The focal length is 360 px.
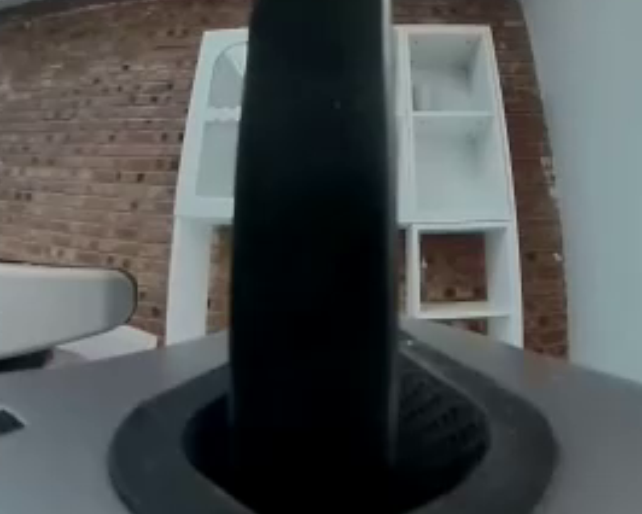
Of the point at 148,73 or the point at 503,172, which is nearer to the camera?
the point at 503,172

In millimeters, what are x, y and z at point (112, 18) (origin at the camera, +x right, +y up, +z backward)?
(-1200, 1201, -1552)

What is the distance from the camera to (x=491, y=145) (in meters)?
1.05

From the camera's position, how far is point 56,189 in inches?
61.71

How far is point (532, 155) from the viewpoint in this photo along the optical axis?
1.28 meters

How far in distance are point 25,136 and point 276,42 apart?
226.8cm

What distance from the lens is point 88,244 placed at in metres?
1.54

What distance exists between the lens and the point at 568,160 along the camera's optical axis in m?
1.16

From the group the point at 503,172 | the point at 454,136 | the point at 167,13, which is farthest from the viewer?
the point at 167,13

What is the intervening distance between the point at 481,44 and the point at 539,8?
1.669 feet

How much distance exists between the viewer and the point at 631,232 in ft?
2.85

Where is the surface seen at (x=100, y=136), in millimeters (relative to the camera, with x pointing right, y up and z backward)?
(-1065, 500, -1539)

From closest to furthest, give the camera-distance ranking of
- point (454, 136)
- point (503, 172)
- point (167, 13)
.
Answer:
point (503, 172)
point (454, 136)
point (167, 13)

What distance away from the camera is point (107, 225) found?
1.52 meters

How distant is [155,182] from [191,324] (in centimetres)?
63.8

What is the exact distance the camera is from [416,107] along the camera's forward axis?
1.05m

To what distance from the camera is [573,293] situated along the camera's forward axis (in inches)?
48.67

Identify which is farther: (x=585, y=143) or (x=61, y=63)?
(x=61, y=63)

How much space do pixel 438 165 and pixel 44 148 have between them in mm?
1888

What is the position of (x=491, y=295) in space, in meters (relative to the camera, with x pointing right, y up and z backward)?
(0.555, -0.152, -1.182)

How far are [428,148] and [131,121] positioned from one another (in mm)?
1330

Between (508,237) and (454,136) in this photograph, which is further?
(454,136)

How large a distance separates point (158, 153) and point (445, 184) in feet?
3.96
